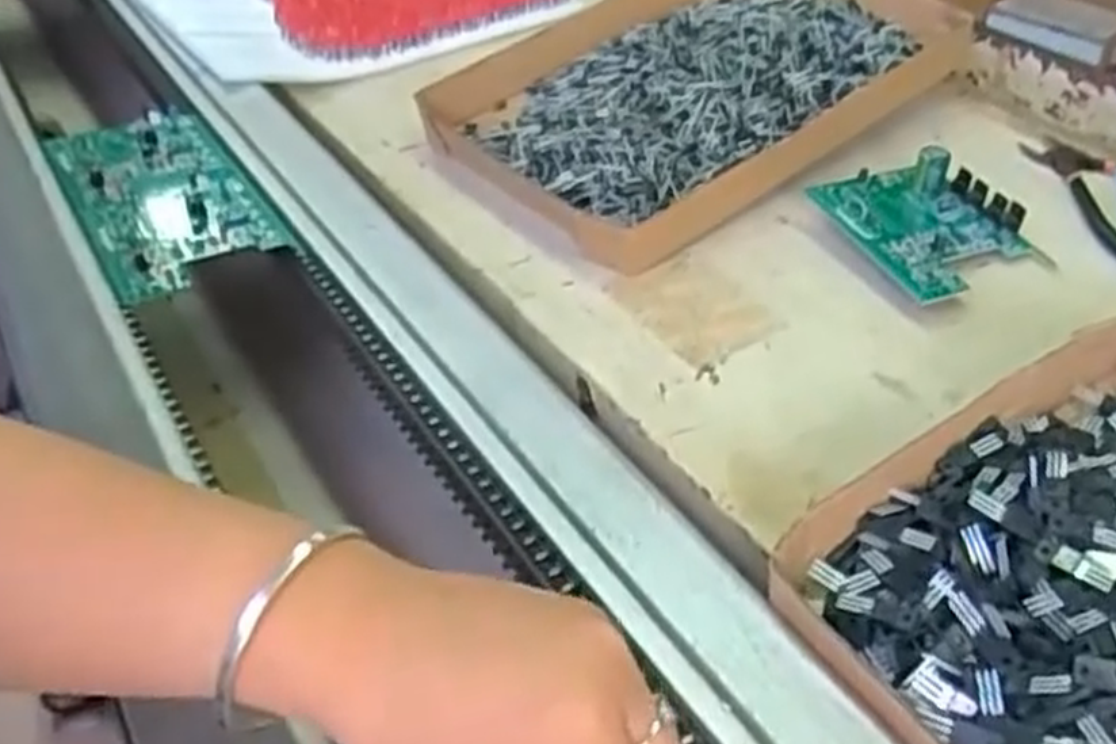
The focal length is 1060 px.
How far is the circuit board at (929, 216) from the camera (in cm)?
58.8
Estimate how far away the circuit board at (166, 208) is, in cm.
64.0
